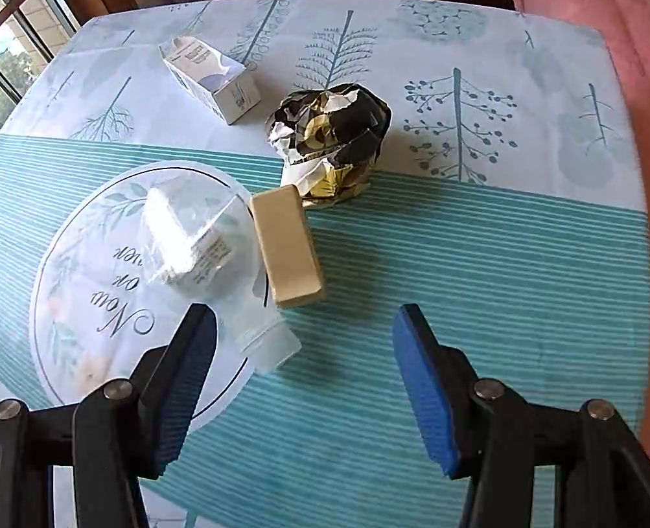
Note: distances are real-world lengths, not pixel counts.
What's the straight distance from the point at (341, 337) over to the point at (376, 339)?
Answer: 1.9 cm
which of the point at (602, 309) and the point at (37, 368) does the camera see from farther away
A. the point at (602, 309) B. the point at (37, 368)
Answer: B
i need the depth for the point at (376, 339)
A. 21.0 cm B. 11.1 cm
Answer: A
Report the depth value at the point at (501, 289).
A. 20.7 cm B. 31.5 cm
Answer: A
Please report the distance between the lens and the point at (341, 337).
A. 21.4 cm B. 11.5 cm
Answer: A
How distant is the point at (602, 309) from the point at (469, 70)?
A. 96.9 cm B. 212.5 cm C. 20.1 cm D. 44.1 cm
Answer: C
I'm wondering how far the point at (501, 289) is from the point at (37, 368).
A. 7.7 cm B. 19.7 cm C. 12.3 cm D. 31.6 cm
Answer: D
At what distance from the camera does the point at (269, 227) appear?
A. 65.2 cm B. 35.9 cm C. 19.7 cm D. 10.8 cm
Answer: C
